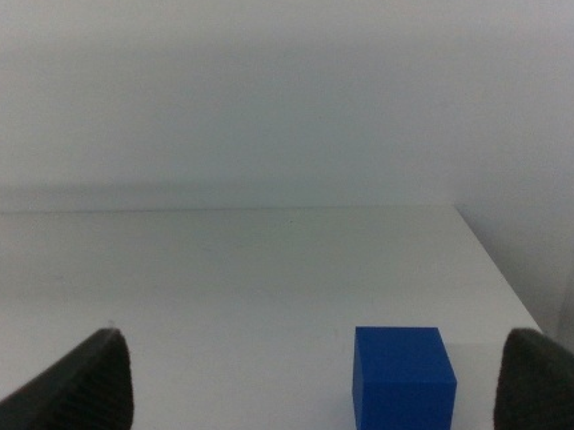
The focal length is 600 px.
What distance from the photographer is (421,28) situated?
60.1cm

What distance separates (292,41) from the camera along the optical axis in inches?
23.59

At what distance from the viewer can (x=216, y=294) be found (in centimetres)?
50.0

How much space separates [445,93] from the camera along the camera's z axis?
2.062 feet

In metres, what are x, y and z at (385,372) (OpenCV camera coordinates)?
(0.052, 0.083, 0.318)

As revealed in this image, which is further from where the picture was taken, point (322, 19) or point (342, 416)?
point (322, 19)

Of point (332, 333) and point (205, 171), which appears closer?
point (332, 333)

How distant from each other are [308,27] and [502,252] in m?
0.34

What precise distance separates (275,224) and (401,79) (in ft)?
0.65

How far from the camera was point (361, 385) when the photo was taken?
0.33 metres

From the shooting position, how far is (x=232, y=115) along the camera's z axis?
626 mm

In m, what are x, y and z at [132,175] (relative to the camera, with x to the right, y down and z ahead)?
(-0.167, -0.043, 0.647)

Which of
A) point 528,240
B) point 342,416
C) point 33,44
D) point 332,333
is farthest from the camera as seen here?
point 528,240

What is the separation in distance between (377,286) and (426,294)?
1.61 inches

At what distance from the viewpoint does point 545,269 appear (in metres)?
0.72

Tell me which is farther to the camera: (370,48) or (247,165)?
(247,165)

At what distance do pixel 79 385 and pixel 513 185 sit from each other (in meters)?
0.65

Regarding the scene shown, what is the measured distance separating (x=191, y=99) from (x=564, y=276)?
48.1cm

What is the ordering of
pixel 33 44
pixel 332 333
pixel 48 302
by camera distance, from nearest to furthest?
pixel 332 333
pixel 48 302
pixel 33 44

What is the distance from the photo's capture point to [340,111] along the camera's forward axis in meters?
0.63

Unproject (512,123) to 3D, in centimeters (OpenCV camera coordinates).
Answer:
(23.8, -9.7, 64.6)

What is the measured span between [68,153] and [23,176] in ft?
0.18

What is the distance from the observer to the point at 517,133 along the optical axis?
2.135 ft
